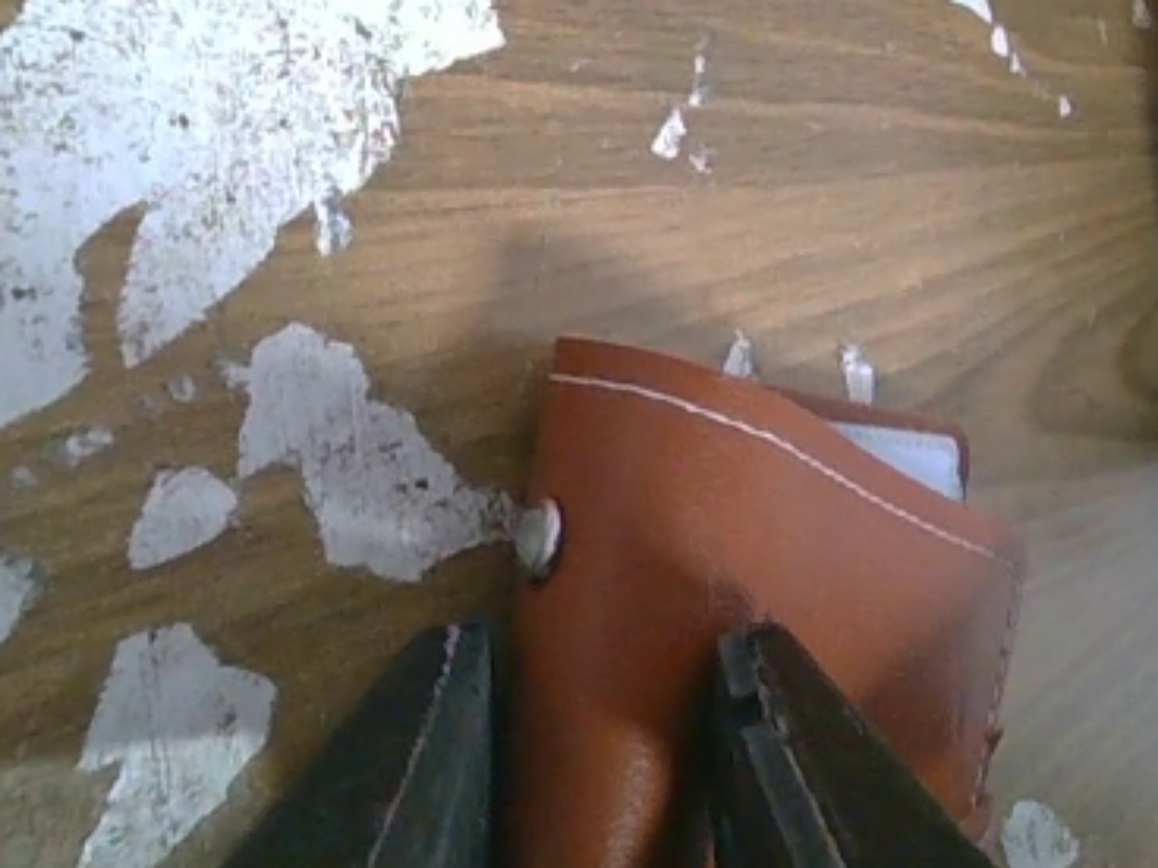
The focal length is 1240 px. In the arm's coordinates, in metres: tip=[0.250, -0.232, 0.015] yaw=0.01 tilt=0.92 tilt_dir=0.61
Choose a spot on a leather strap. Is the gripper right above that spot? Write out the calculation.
Leather strap: pixel (722, 507)
Where the gripper would land: (596, 704)
Error right in the image ≈ 0.006 m
Error up in the image ≈ 0.015 m
Image right, in the arm's axes = (cos(yaw), sin(yaw)) = (cos(0.01), sin(0.01)) = (1.000, 0.010)
Image up, in the arm's axes = (-sin(yaw), cos(yaw)) = (-0.010, 1.000)
Move = error right · image right + error up · image up = 0.006 · (1.000, 0.010) + 0.015 · (-0.010, 1.000) = (0.006, 0.015) m
Target = tip + move = (0.250, -0.232) + (0.006, 0.015) = (0.256, -0.217) m
Length of the move = √(0.006² + 0.015²) = 0.016 m
Lined up (within 0.02 m)? 0.016 < 0.02, so yes
